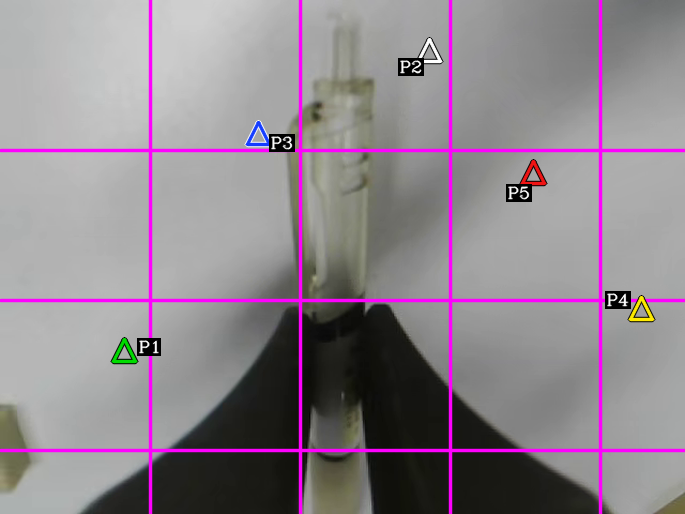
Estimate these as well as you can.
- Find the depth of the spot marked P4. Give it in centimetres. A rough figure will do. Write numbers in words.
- Fourteen centimetres.
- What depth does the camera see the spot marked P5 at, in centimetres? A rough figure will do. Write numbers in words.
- Thirteen centimetres.
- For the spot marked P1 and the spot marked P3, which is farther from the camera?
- The spot marked P1.
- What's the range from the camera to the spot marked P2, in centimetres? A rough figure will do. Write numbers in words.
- Eleven centimetres.
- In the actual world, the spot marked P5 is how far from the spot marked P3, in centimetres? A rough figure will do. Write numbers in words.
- Seven centimetres.
